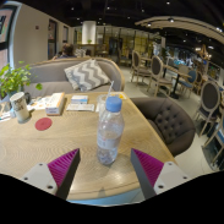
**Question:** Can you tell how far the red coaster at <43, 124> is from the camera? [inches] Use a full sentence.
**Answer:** The camera sees the red coaster at <43, 124> at a depth of 16.5 in.

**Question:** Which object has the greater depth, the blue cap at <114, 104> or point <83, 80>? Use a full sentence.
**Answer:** Between point <83, 80> and the blue cap at <114, 104>, the one that lies farther from the camera is point <83, 80>.

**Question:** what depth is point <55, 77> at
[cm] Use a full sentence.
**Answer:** Point <55, 77> lies at roughly 138.8 cm from the camera.

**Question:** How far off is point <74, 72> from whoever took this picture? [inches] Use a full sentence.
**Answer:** Point <74, 72> has a depth from the camera of 49.2 in.

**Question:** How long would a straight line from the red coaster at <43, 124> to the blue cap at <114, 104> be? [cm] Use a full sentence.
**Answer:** The direct distance between the red coaster at <43, 124> and the blue cap at <114, 104> works out to 38.9 cm.

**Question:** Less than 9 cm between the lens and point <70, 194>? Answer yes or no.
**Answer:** No

